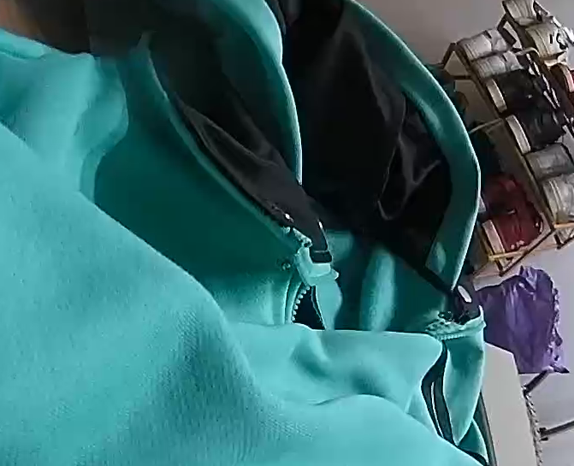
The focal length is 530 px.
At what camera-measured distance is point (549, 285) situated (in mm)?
1210

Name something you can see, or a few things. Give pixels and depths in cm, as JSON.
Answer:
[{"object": "teal zip hoodie", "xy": [30, 321], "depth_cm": 9.4}, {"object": "black-lined hood", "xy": [346, 88], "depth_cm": 28.0}, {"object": "purple bag", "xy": [524, 321], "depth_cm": 120.1}]

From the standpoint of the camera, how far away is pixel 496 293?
1262 mm

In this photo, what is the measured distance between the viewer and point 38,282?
0.10 metres

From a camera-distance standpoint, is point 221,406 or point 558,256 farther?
point 558,256

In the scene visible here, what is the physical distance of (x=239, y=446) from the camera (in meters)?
0.13

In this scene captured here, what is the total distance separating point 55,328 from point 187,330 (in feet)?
0.11

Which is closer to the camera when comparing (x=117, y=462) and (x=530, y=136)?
(x=117, y=462)

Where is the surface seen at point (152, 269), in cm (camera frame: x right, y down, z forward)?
(-3.1, 0.8, 12.1)

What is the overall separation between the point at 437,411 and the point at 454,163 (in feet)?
0.57

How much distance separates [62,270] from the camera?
0.344 ft

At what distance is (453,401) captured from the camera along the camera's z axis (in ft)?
1.21

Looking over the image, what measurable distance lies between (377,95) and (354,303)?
14.0 centimetres

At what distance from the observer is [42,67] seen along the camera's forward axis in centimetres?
17.3

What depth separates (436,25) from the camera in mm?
1758

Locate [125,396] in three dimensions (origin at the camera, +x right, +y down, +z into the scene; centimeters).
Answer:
(-3.6, 3.6, 11.0)

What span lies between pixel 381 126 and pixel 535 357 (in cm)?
108.9

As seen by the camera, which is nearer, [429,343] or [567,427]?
[429,343]
